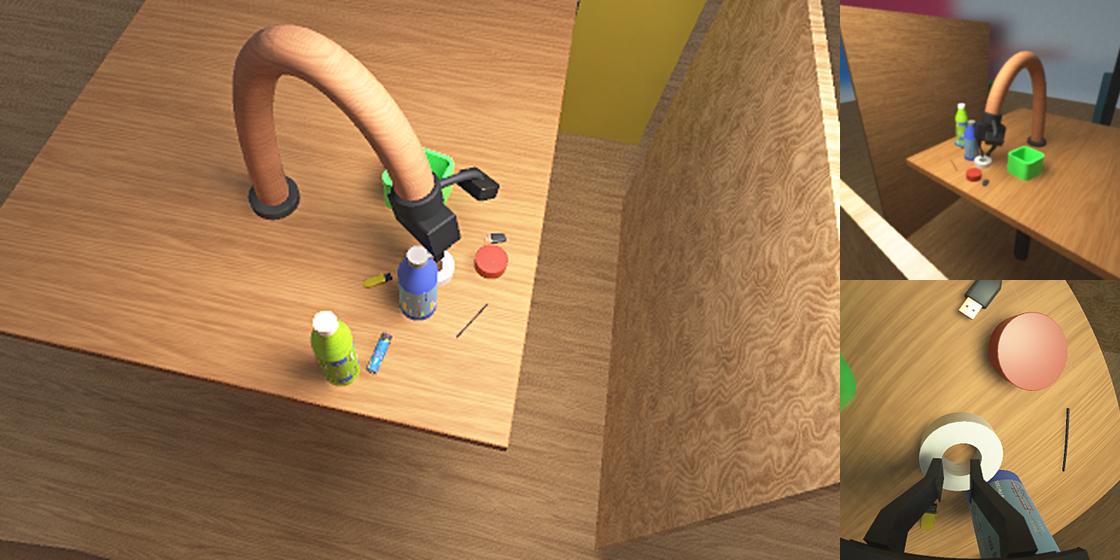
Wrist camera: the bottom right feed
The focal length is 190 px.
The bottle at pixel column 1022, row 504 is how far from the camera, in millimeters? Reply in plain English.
The bottle at pixel column 1022, row 504 appears at a camera distance of 139 millimeters.

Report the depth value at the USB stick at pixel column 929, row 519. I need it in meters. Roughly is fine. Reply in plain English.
The range from the camera to the USB stick at pixel column 929, row 519 is 0.18 meters.

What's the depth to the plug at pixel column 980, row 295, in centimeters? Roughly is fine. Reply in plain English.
The plug at pixel column 980, row 295 appears at a camera distance of 11 centimeters.

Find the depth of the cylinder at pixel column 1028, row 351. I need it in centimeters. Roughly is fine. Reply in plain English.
The z-distance from the camera to the cylinder at pixel column 1028, row 351 is 11 centimeters.

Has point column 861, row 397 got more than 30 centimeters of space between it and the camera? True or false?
False.

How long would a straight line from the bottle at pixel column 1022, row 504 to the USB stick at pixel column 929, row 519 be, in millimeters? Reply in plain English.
The straight-line distance between the bottle at pixel column 1022, row 504 and the USB stick at pixel column 929, row 519 is 107 millimeters.

